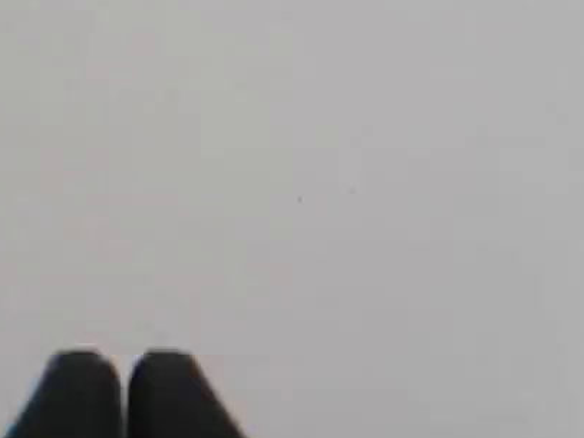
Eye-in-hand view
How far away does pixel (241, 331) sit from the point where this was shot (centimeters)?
40.4 cm

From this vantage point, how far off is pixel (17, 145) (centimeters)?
46.8 cm

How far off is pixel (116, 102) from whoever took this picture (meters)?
0.501 m

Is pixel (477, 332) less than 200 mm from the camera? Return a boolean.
False

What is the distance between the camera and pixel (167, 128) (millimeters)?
493 mm

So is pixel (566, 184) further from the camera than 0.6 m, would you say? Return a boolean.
False

